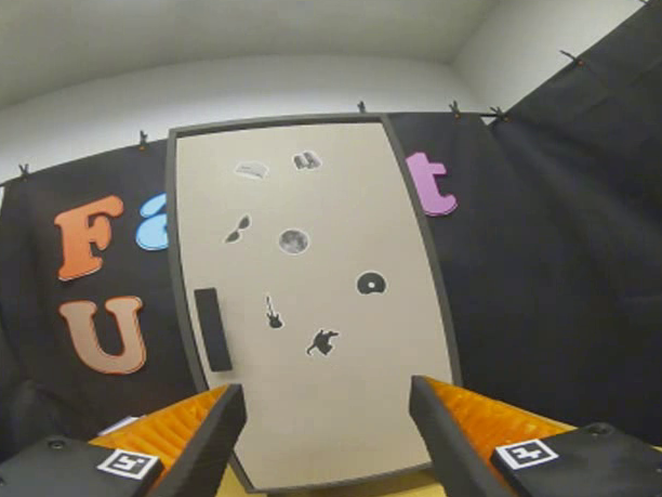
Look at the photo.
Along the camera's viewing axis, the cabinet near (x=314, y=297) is 58.2 centimetres out.
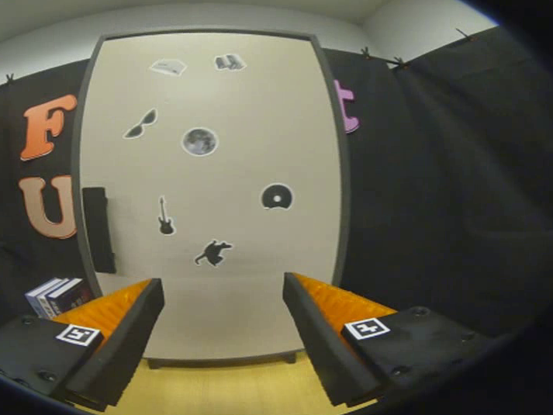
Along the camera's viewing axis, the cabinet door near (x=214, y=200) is 32.2 centimetres out.
